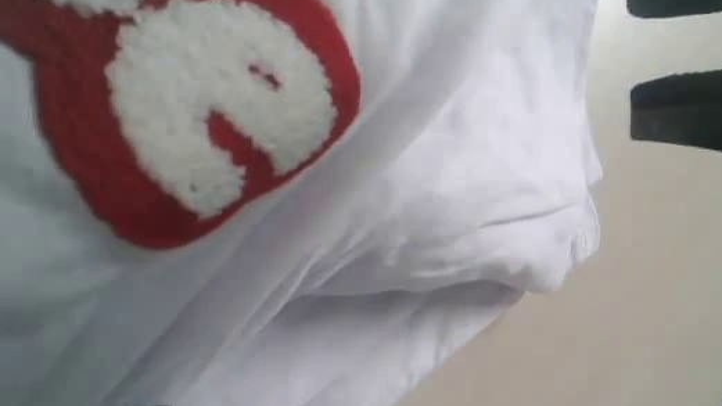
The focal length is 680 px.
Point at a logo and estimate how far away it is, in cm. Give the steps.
Position in the image: (180, 93)
Edges: (36, 109), (358, 109)
Apparent size = 358 − 36 = 322 px
Actual size ≈ 6.8 cm
Distance = focal length × actual size / apparent size = 680 × 6.8 / 322 = 14.4 cm
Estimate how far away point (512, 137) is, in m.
0.241
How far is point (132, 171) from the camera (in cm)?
12.9
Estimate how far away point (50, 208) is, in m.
0.121
